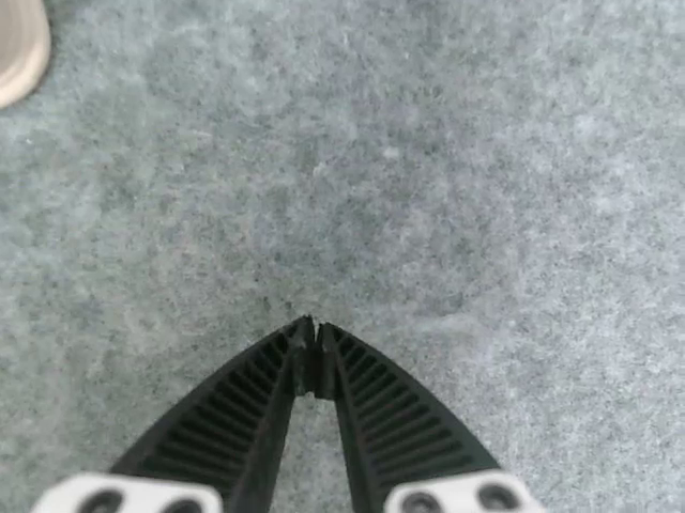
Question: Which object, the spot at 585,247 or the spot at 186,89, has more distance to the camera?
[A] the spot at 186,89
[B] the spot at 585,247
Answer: B

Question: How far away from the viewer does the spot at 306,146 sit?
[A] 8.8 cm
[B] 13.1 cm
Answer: B

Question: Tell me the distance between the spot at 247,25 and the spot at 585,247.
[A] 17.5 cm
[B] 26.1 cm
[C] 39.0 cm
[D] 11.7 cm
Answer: D

